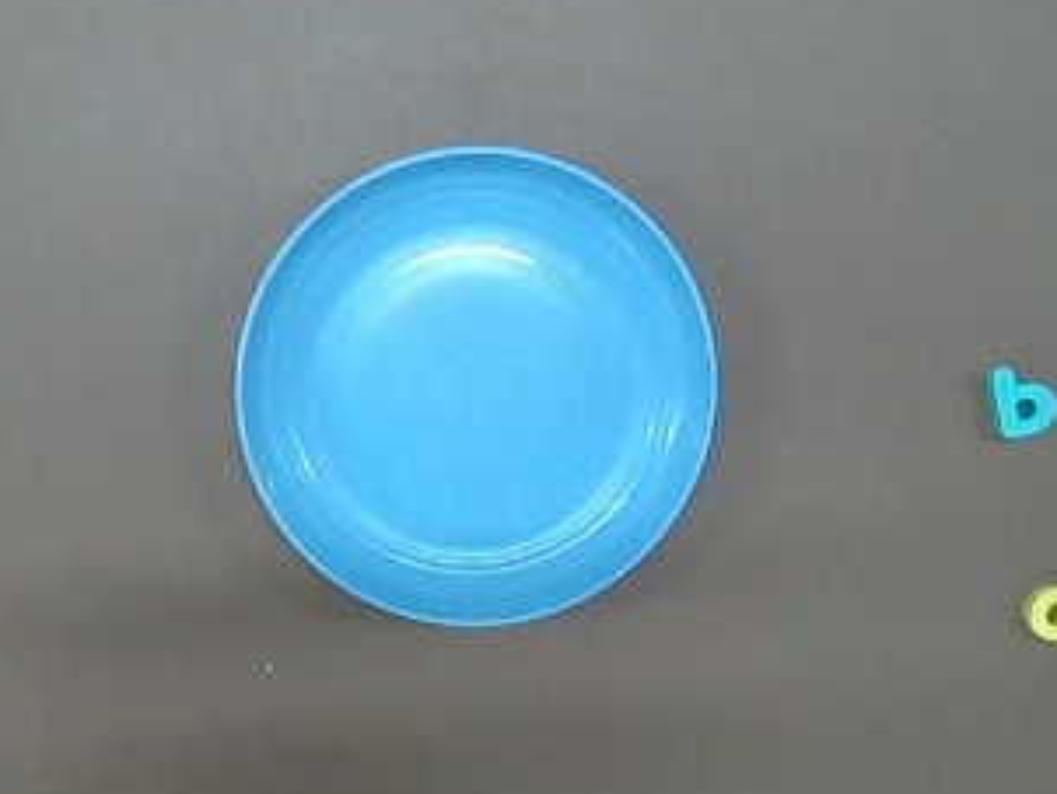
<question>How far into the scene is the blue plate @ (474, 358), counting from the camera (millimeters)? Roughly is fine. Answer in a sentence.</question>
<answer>The blue plate @ (474, 358) sits 569 mm from the camera.</answer>
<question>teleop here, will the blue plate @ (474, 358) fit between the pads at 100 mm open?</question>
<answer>no</answer>
